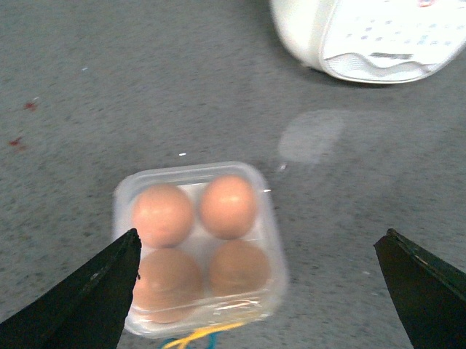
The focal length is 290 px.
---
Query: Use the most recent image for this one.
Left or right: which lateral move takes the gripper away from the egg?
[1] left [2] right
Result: 2
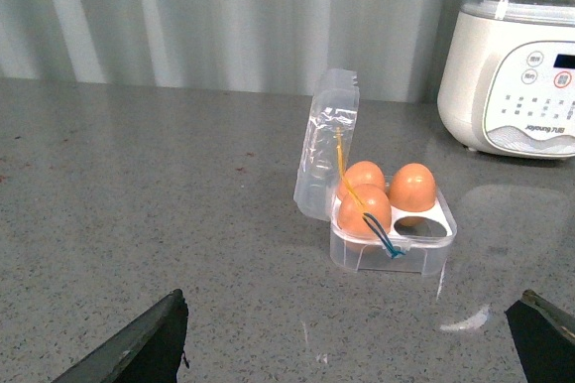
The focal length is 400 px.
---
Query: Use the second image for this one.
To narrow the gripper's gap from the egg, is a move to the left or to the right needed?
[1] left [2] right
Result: 2
